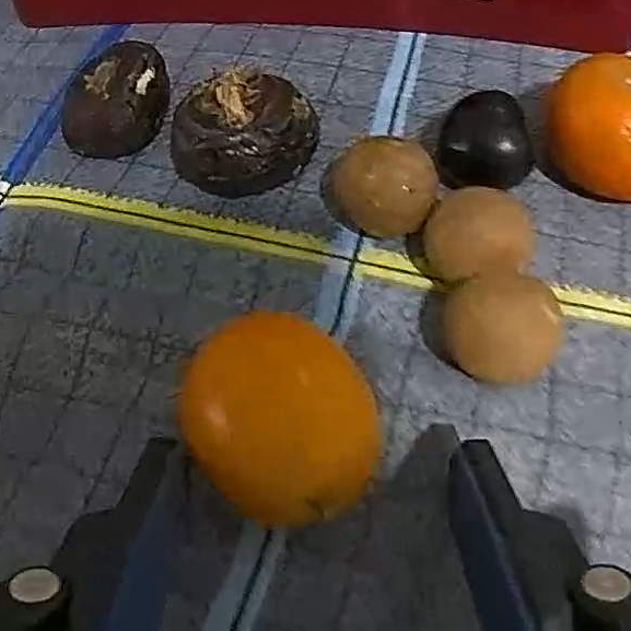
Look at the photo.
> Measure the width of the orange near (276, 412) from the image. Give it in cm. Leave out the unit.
4.1
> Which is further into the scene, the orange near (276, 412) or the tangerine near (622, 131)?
tangerine
